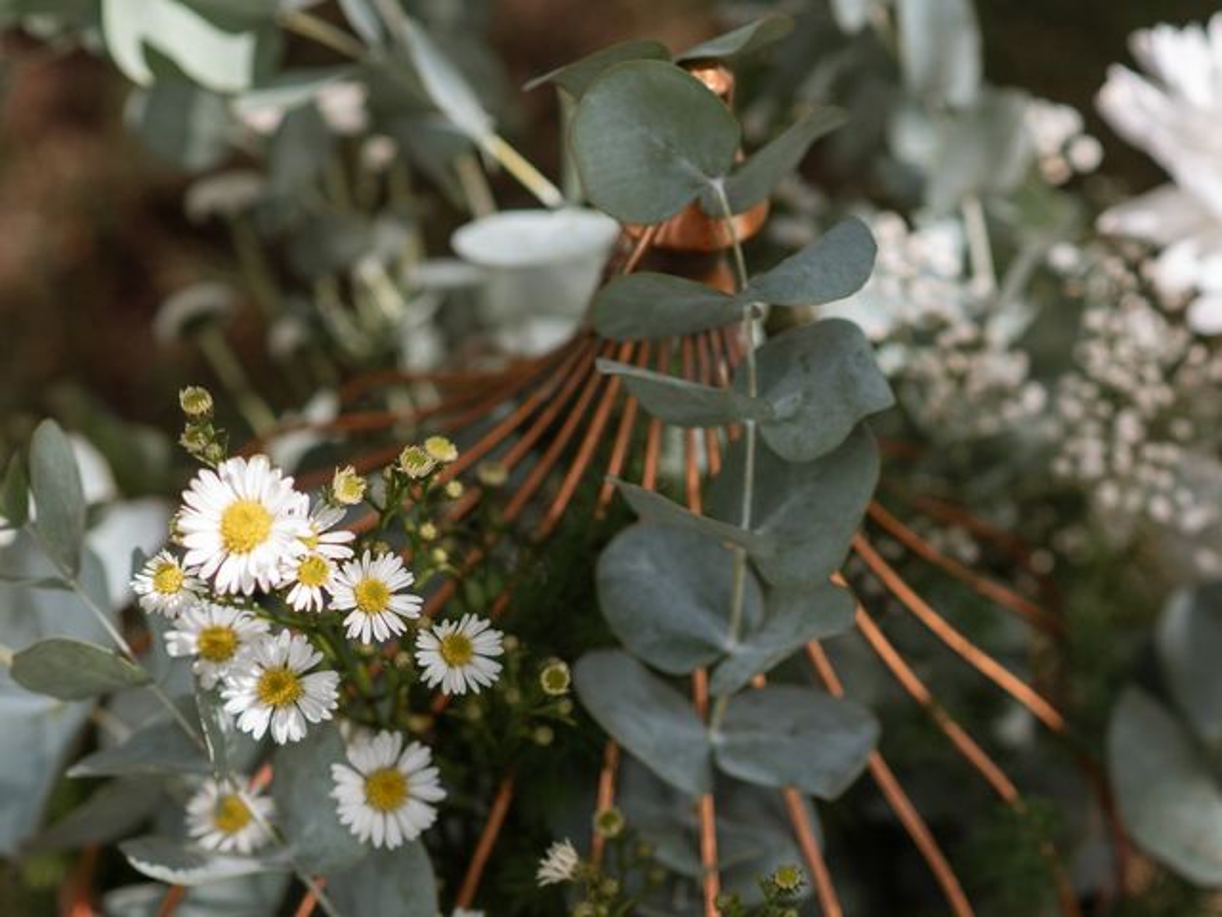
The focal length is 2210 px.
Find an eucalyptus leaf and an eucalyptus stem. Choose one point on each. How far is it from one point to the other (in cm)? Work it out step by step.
Eucalyptus leaf: pixel (650, 140), depth: about 41.7 cm
Eucalyptus stem: pixel (747, 446), depth: about 45.1 cm
Difference in the image plane: about 6.1 cm
Depth difference = 45.1 - 41.7 = 3.4 cm
Total distance = sqrt(difference in the image plane^2 + depth difference^2) = sqrt(6.1^2 + 3.4^2) = 7.0 cm
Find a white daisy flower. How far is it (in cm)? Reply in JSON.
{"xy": [243, 524], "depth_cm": 38.1}
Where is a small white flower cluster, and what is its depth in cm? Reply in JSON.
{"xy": [285, 663], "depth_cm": 38.3}
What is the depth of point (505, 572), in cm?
49.2
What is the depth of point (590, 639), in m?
0.50
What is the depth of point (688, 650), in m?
0.47
